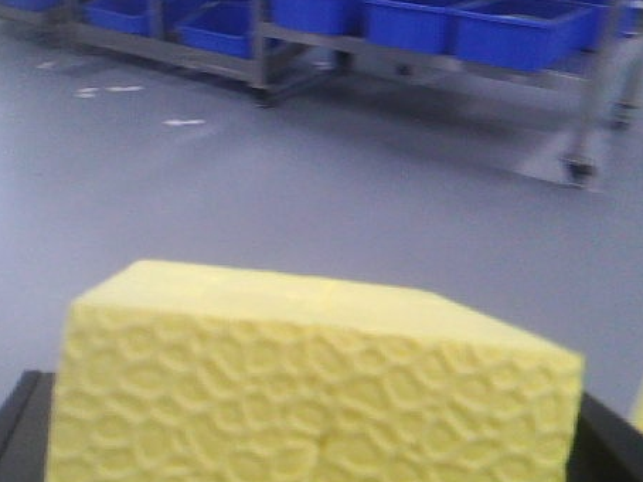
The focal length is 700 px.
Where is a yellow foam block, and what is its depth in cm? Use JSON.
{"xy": [259, 431], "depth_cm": 7.3}
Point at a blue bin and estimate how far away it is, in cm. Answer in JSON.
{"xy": [523, 34], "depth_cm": 227.9}
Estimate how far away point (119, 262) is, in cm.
205.8
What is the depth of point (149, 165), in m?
2.66
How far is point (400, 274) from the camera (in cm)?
201.3
